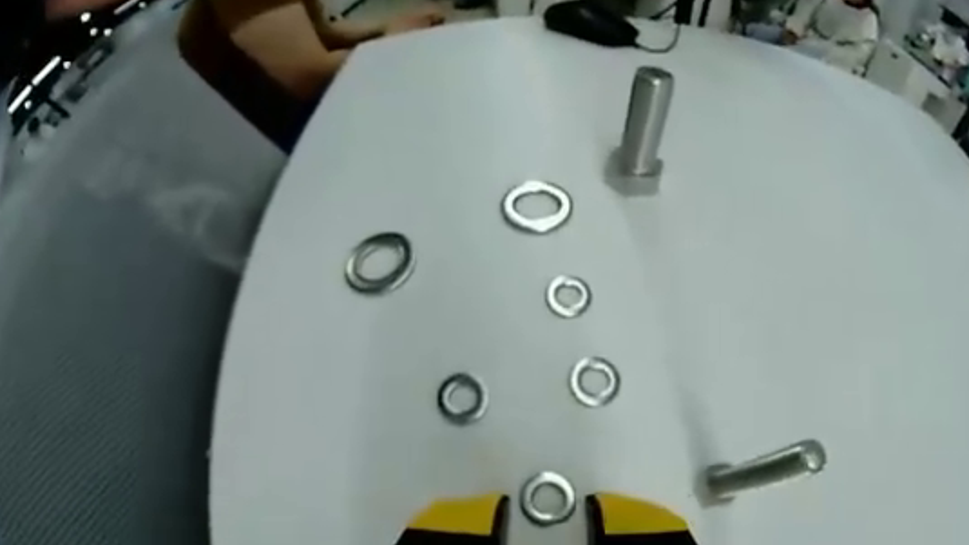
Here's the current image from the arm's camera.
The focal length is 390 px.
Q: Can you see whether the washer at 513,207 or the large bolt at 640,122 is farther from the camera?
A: The washer.
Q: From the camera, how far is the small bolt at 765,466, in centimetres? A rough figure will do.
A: 9 cm.
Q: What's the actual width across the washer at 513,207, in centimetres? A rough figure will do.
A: 3 cm.
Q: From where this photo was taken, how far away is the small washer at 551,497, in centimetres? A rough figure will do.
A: 12 cm.
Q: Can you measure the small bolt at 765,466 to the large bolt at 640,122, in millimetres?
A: 154 mm.
